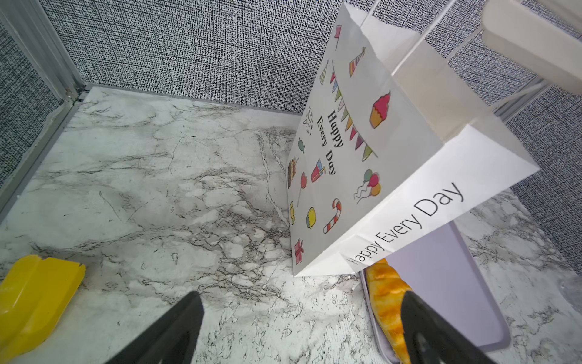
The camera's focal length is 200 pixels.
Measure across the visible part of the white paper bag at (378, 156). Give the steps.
Actual span ≈ 22.8 cm
Endpoints: (322, 59), (424, 235)
Apparent span = sqrt((424 - 322)^2 + (235 - 59)^2) = 203 px
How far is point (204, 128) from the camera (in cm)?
43.4
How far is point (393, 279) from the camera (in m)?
0.31
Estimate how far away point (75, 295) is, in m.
0.24
